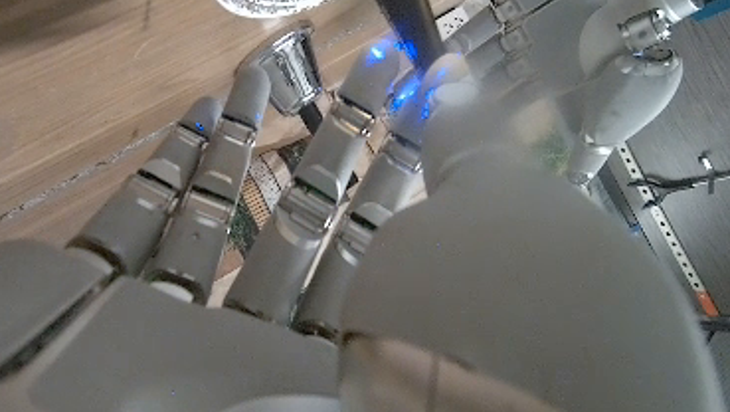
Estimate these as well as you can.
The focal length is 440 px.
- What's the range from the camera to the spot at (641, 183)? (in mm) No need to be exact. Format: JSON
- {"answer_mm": 2156}
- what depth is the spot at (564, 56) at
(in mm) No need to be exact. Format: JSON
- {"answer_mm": 356}
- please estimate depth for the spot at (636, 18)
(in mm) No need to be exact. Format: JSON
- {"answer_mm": 322}
